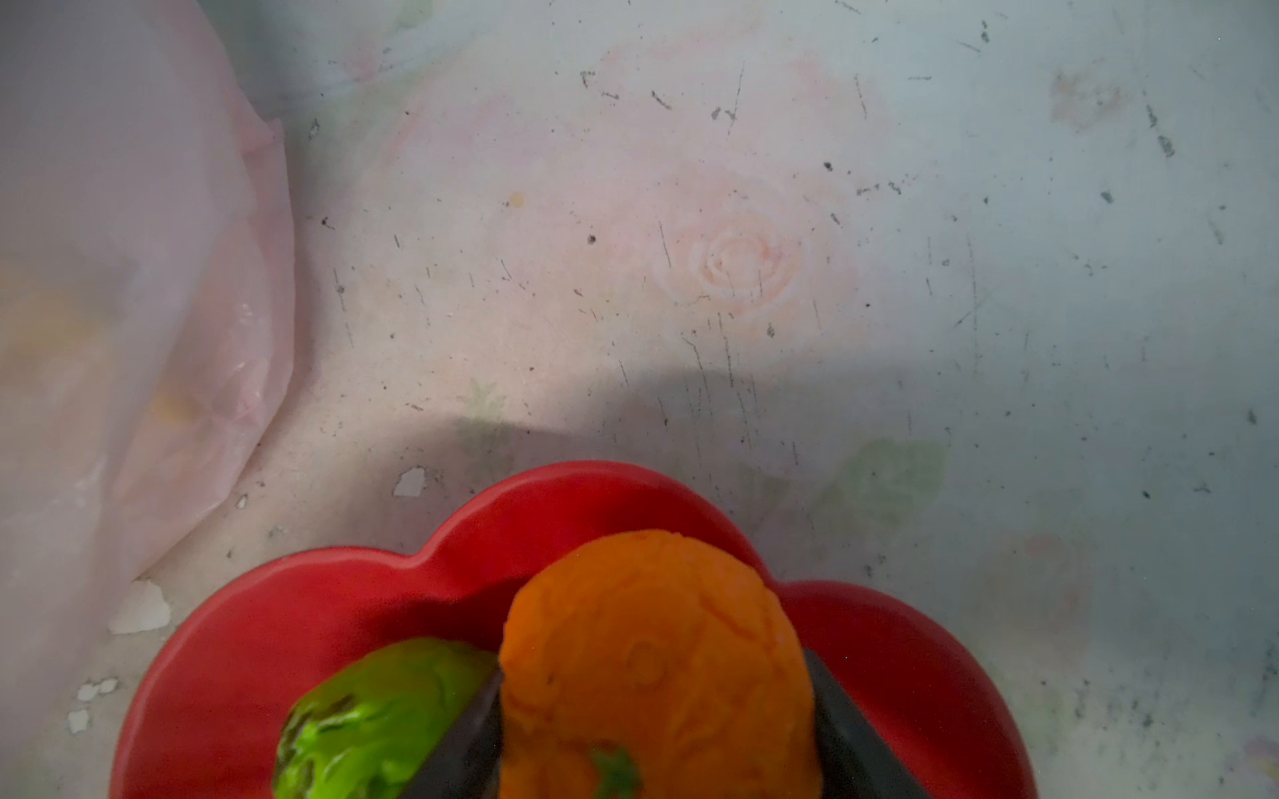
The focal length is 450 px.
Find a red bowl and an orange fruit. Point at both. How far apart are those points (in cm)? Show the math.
Red bowl: at (322, 606), depth ≈ 11.5 cm
Orange fruit: at (650, 656), depth ≈ 7.2 cm
Gap across the image ≈ 8.5 cm
Depth gap = 11.5 - 7.2 = 4.3 cm
Straight-line distance = sqrt(gap across the image^2 + depth gap^2) = sqrt(8.5^2 + 4.3^2) = 9.5 cm
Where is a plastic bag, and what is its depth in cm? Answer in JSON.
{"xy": [144, 184], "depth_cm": 11.6}
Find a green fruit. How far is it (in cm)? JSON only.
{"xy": [362, 734], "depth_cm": 9.2}
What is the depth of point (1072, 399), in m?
0.166
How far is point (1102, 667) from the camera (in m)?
0.156
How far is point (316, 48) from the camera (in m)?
0.181
